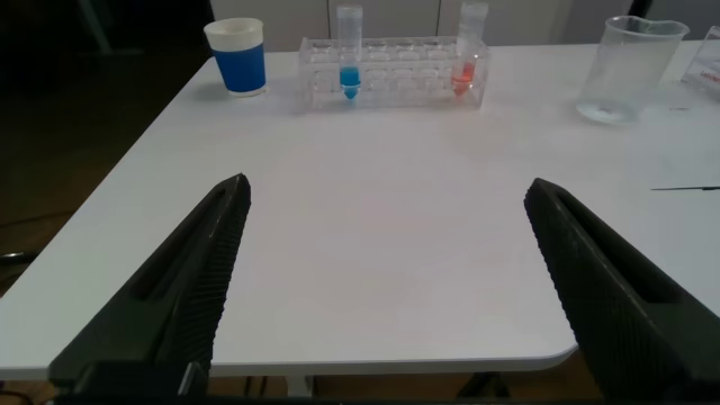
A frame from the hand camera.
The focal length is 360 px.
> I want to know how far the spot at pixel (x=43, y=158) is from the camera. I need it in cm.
184.3 cm
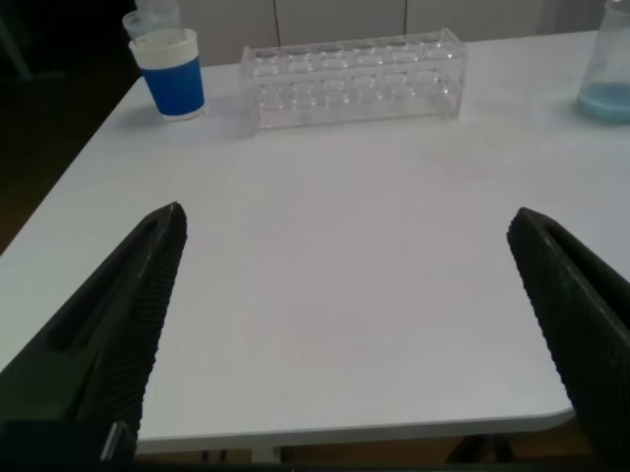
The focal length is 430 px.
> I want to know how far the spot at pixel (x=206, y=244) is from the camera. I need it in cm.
34.6 cm
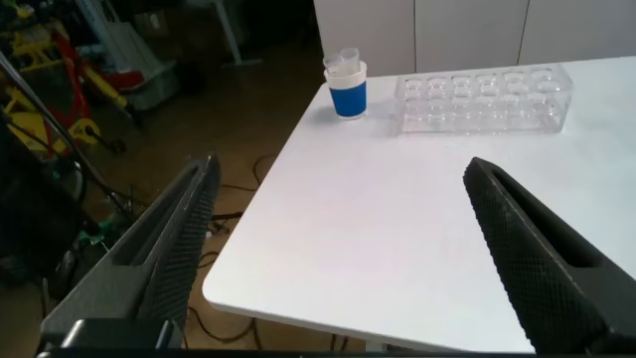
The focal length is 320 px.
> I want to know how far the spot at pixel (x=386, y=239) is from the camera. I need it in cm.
38.7 cm
